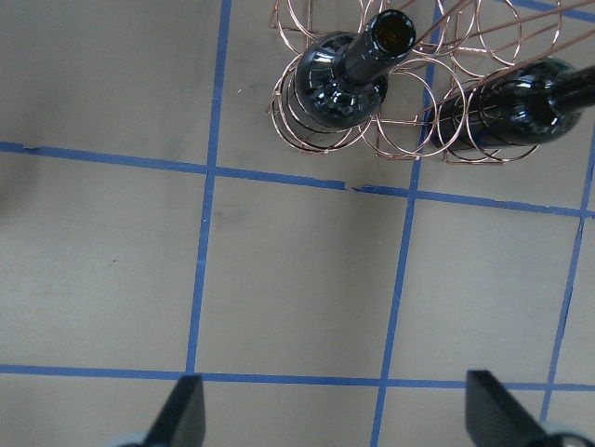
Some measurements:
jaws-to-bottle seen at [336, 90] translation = right 0.014 metres; up 0.139 metres; forward 0.160 metres
